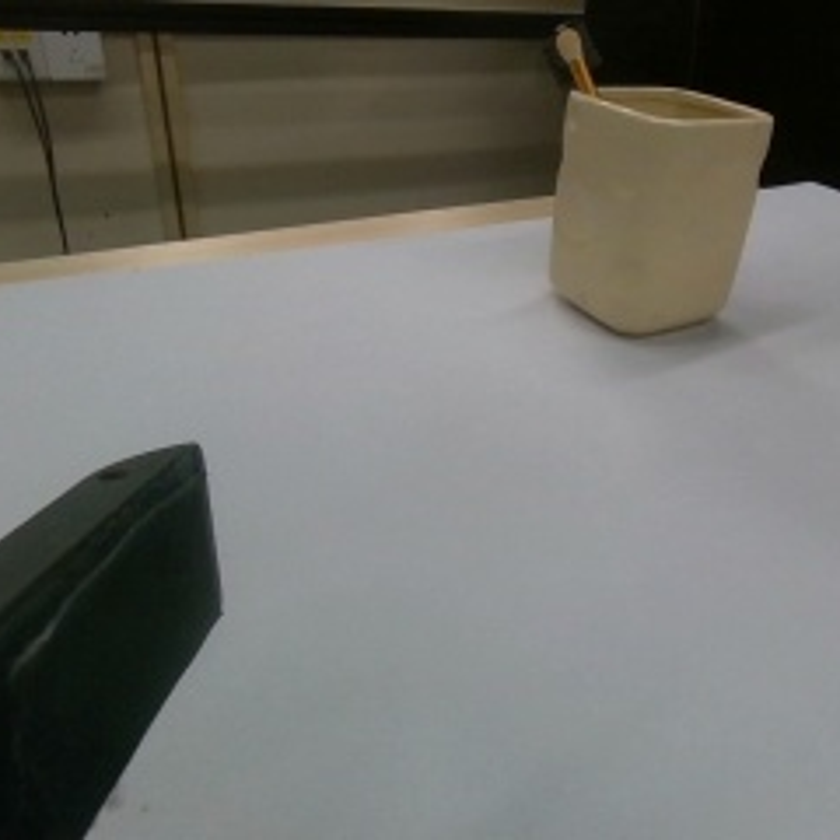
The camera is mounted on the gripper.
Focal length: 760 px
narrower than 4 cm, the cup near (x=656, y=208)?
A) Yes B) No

B

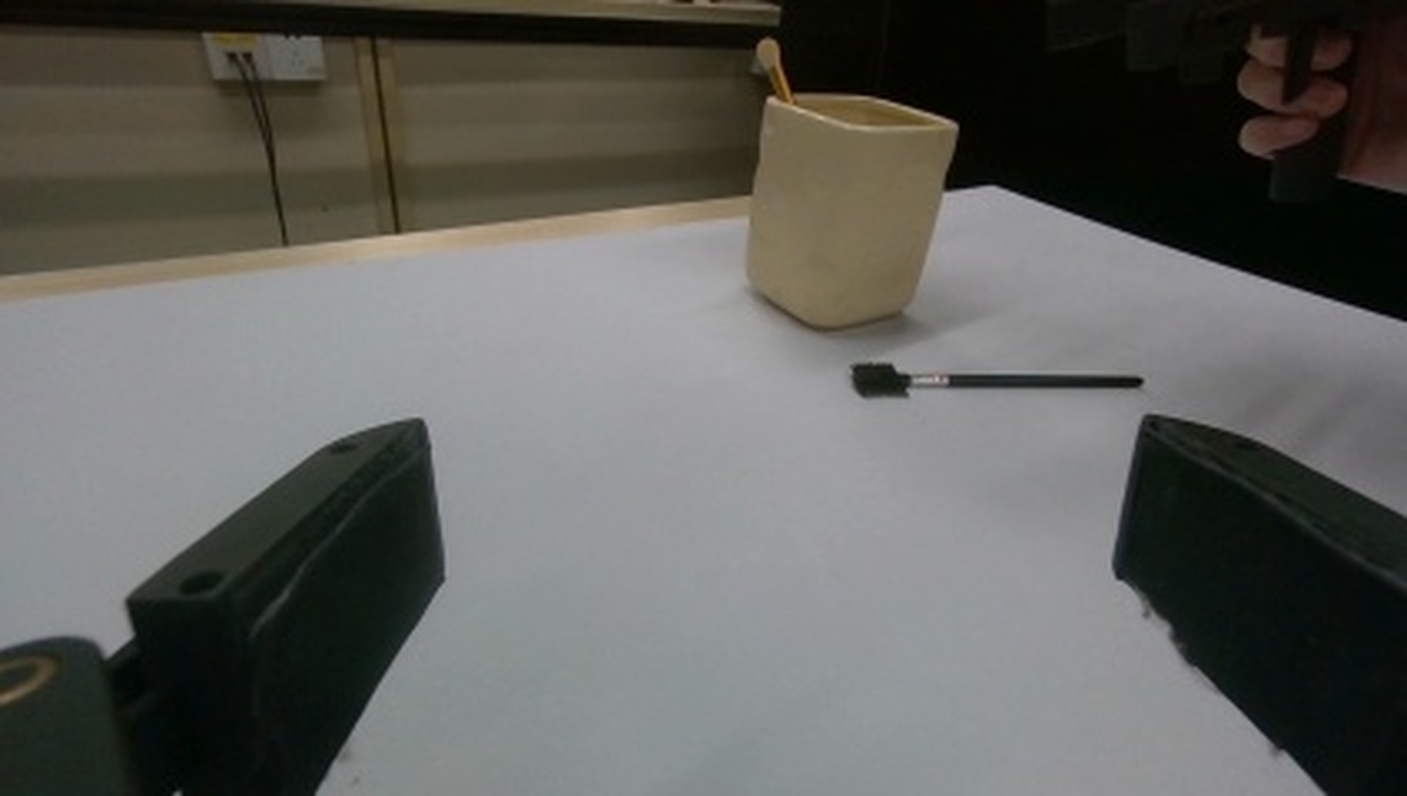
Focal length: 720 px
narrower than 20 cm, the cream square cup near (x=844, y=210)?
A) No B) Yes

B

